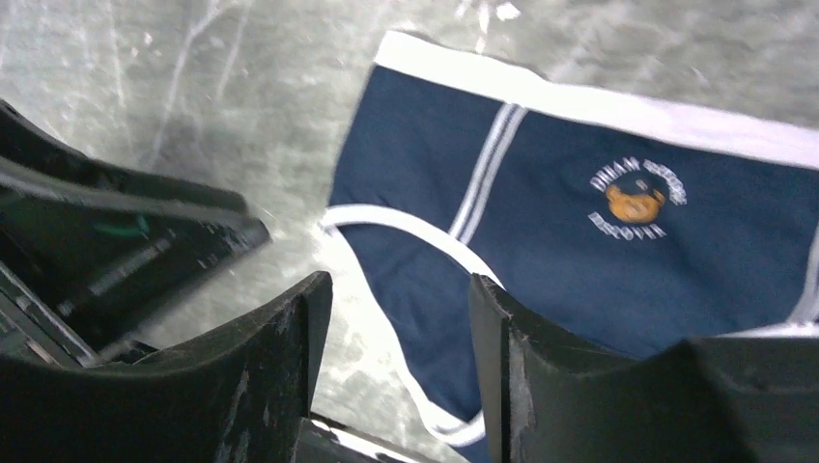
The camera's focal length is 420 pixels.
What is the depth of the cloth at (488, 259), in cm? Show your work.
Real size: about 21.4 cm
Edges: (323, 220), (767, 326)
Size in the image = sqrt((767 - 323)^2 + (326 - 220)^2) = 456 px
Depth = focal length * real size / size in the image = 420 * 21.4 / 456 = 19.7 cm
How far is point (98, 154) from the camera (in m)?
0.274
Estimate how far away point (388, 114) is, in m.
0.209
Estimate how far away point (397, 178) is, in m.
0.216
